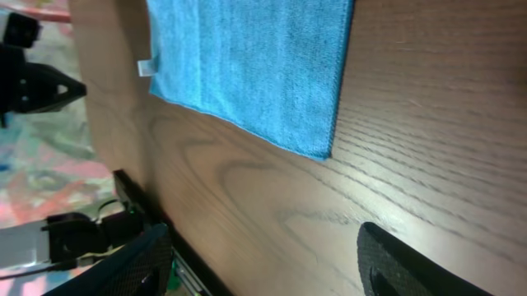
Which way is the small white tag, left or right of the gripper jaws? Left.
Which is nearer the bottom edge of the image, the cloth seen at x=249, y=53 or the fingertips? The fingertips.
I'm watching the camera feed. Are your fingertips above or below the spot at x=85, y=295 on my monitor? Above.
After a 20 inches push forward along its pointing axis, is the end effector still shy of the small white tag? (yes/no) No.
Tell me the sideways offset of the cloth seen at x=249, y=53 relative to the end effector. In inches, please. 0.4 inches left.
